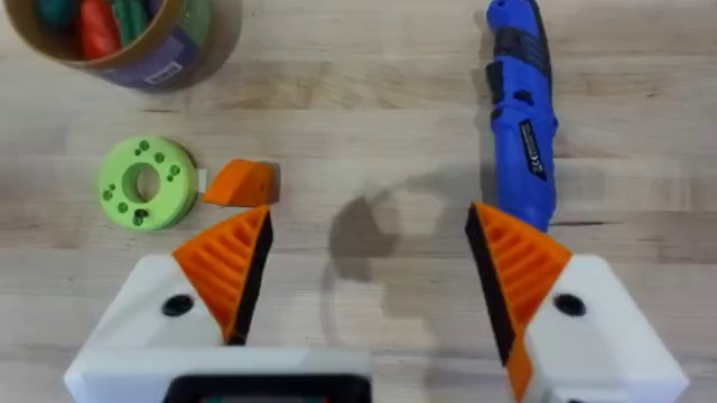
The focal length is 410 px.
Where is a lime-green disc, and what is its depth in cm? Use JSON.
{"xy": [142, 152], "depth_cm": 38.0}
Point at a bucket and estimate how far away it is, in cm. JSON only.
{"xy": [148, 66], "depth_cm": 33.3}
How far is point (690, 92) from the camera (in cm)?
36.5
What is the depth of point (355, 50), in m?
0.390
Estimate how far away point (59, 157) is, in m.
0.407
